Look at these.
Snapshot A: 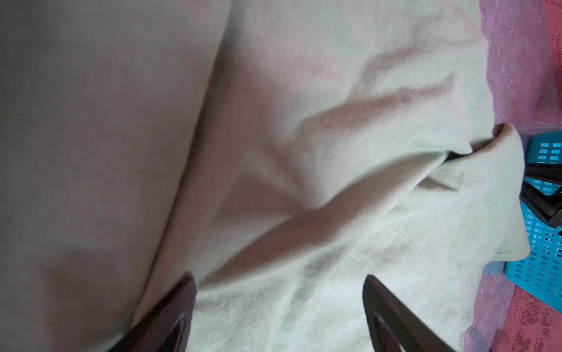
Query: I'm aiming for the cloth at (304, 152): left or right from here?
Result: Right
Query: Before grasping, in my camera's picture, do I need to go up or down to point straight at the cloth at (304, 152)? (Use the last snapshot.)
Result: Up
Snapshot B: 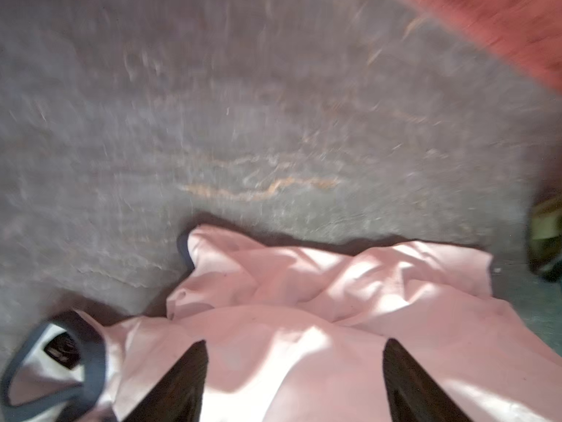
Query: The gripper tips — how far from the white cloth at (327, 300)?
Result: 18.1 cm
